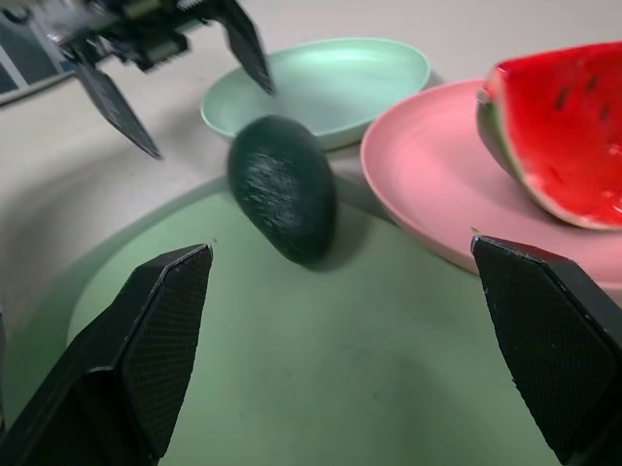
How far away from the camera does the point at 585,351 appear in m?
0.061

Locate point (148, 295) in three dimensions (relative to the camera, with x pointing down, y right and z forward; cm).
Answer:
(1.1, -2.8, 6.7)

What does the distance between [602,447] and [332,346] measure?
0.113 m

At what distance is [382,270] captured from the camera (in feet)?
0.620

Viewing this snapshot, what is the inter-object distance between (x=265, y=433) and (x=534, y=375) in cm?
10.6

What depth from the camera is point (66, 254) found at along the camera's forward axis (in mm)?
250

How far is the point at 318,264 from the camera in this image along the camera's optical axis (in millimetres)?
200

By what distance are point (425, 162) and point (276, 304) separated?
0.127 metres

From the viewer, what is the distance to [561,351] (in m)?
0.067

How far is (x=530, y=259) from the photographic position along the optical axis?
7.7 centimetres

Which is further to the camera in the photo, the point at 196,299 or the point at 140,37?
the point at 140,37

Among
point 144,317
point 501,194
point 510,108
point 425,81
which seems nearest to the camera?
point 144,317

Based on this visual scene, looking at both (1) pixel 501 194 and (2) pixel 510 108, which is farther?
(1) pixel 501 194

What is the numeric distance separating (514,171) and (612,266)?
57 millimetres

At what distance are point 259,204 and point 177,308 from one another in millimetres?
122

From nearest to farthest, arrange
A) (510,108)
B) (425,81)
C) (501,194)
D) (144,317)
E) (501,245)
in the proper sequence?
(144,317) < (501,245) < (510,108) < (501,194) < (425,81)

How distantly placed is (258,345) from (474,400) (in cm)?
9.1

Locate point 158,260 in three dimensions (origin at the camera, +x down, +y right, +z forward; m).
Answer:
(0.006, -0.031, 0.081)

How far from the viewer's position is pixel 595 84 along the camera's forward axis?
0.161 metres

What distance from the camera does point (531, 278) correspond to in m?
0.075

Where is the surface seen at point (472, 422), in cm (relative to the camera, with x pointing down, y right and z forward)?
(6.7, 5.9, 13.4)

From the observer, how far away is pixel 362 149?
22.1cm
